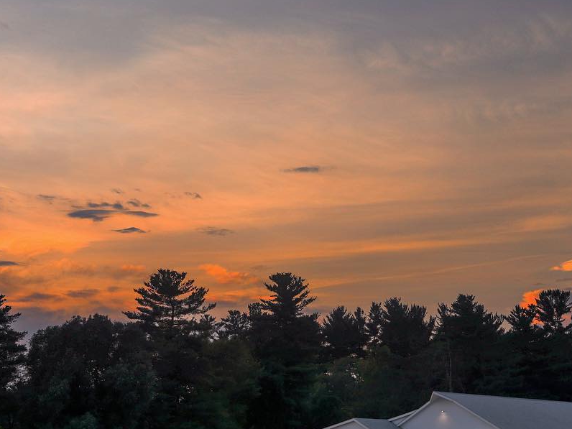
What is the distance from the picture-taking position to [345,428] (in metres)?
61.1

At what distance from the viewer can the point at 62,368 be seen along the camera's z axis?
76.1 metres

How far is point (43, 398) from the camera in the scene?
75.0 m

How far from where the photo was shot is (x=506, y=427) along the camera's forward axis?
5968 centimetres

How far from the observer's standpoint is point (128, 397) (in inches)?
3003

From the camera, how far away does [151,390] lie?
7788 centimetres

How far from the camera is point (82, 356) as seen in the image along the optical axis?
256ft

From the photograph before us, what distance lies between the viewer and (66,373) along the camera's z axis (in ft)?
249

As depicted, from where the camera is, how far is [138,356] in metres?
78.9
